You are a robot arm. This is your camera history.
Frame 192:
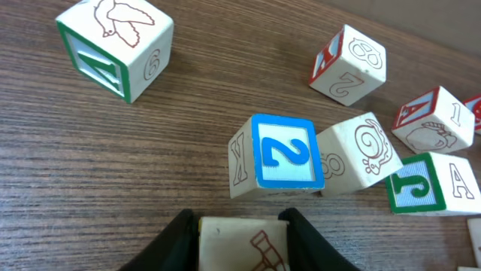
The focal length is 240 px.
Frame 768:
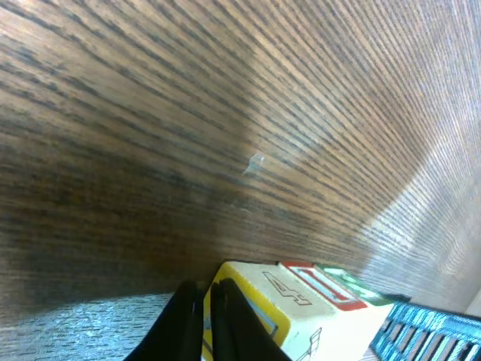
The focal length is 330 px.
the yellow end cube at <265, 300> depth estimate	9.4 cm
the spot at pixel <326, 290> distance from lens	12.7 cm
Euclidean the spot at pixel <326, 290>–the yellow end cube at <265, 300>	4.2 cm
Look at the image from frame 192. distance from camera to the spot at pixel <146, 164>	10.9 cm
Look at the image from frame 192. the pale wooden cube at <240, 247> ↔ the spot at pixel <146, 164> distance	5.7 cm
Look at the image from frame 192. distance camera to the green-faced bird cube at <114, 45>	9.2 cm
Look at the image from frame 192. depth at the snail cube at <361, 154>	11.4 cm
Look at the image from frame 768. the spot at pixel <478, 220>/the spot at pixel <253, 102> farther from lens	The spot at pixel <478, 220>
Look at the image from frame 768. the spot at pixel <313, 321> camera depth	9.6 cm
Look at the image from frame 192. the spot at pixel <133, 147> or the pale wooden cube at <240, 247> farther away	The spot at pixel <133, 147>
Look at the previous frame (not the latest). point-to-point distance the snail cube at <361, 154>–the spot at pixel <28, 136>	14.4 cm
